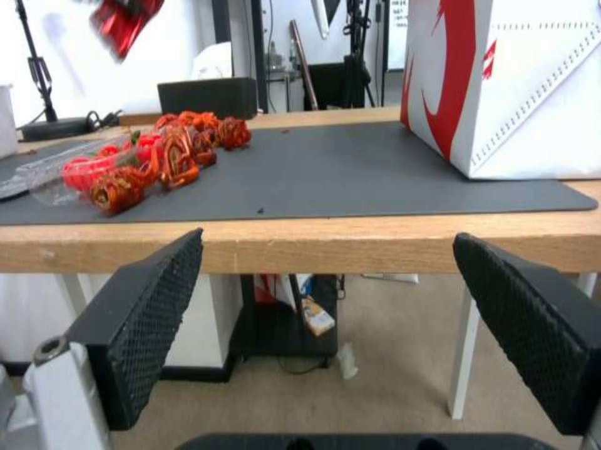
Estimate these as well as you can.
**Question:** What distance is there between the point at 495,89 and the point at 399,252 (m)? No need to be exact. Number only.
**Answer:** 0.14

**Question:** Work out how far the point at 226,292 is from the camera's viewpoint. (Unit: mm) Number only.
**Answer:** 1206

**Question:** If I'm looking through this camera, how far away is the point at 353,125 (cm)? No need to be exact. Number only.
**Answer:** 58

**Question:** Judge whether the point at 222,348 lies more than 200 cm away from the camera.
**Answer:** No.

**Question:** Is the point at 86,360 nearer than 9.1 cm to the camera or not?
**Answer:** Yes.

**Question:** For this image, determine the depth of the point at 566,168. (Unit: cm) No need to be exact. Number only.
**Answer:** 26

